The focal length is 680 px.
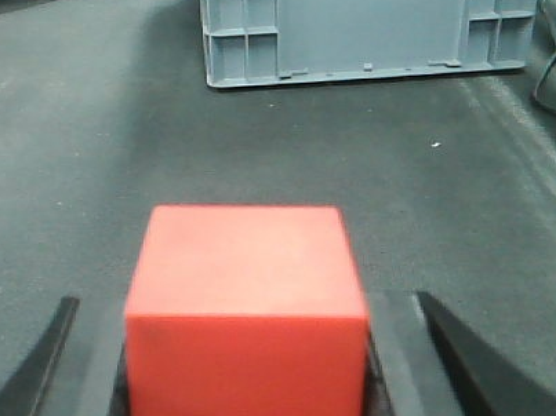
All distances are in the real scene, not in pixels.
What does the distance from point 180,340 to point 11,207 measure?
554mm

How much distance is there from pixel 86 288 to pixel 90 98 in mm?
391

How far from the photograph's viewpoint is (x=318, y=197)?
2.004ft

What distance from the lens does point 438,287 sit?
497 millimetres

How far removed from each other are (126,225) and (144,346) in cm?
49.1

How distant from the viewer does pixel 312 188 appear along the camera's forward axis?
0.63 m

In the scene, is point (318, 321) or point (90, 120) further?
point (90, 120)

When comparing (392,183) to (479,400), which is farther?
(392,183)

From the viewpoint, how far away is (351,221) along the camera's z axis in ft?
1.89

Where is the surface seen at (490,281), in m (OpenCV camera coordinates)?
(0.149, 0.051, 0.501)

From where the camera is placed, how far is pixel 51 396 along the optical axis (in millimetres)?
90

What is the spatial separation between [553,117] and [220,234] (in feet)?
2.33

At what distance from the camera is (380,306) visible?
0.399 ft

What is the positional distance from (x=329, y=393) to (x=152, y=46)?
0.96 metres

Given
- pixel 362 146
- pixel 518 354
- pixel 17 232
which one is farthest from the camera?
pixel 362 146

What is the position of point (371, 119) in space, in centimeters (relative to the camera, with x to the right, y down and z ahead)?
(10.3, -9.8, 75.5)

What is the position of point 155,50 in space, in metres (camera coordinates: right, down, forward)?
(-0.180, -0.232, 0.983)

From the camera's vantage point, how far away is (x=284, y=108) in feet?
2.58

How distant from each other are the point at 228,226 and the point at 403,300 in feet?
0.10

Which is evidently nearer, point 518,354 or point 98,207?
point 518,354

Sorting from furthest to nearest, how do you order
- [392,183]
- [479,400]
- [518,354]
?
[392,183], [518,354], [479,400]

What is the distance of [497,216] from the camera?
0.58 metres

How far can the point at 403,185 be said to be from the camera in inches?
24.68
